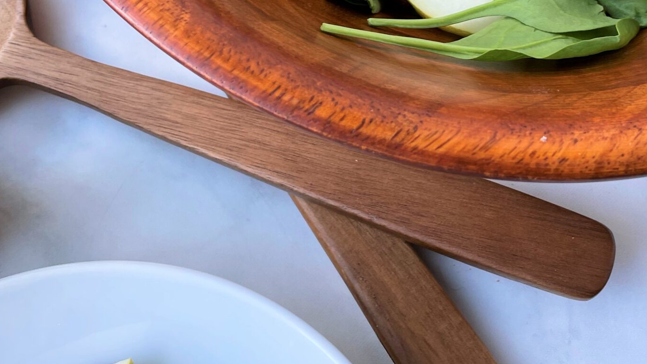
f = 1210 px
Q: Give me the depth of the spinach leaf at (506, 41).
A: 36.8 cm
